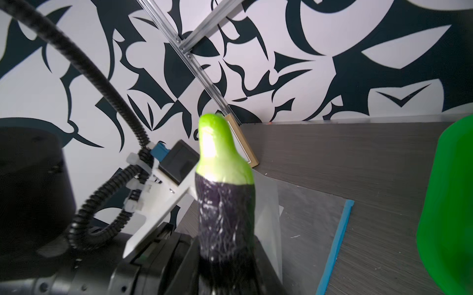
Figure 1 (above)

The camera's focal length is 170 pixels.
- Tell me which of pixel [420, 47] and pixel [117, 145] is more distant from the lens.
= pixel [117, 145]
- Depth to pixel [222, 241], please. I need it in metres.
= 0.066
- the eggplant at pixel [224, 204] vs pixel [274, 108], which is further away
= pixel [274, 108]
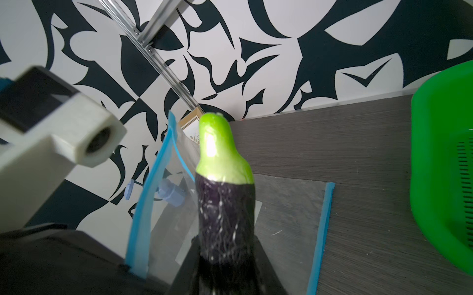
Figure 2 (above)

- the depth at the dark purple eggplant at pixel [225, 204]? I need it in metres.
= 0.068
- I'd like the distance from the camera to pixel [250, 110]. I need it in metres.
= 0.636
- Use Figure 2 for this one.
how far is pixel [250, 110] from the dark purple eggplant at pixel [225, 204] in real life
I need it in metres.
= 0.596
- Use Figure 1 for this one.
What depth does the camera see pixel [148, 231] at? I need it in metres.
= 0.129
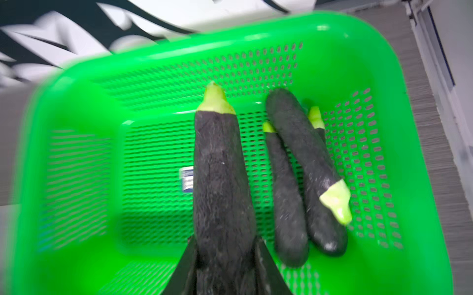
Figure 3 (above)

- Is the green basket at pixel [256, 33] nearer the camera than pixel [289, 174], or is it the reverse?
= green basket at pixel [256, 33]
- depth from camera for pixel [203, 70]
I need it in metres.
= 0.196
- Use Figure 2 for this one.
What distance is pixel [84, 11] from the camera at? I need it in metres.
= 0.498
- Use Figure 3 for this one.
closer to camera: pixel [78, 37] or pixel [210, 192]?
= pixel [210, 192]
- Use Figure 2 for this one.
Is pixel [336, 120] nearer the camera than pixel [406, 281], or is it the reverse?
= pixel [406, 281]
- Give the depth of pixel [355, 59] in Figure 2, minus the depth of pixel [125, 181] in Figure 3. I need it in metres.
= 0.103
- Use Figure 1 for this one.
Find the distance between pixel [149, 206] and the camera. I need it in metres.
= 0.144
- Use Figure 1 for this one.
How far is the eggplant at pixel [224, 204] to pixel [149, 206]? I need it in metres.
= 0.105
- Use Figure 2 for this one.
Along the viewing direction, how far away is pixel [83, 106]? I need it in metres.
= 0.084
